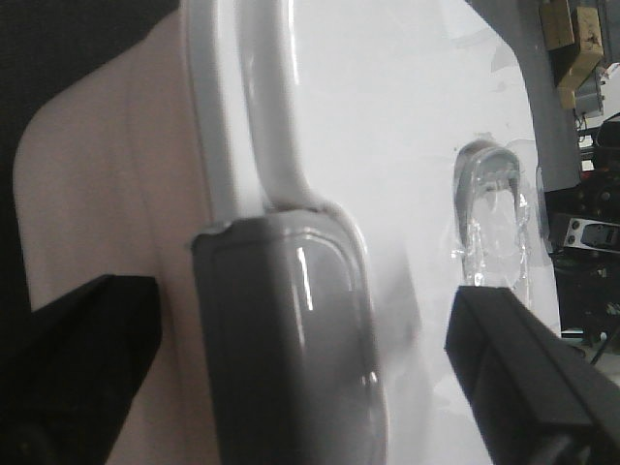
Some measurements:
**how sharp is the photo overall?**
a bit soft and blurry

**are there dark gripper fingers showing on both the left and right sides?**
yes, a dark blurry finger shows on each side.

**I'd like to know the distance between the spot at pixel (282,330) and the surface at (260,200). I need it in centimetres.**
2.6 centimeters

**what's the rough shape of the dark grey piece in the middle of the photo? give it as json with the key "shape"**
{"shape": "rounded rectangle"}

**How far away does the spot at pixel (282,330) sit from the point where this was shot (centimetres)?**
7.9 centimeters

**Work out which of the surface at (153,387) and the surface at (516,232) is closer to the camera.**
the surface at (153,387)

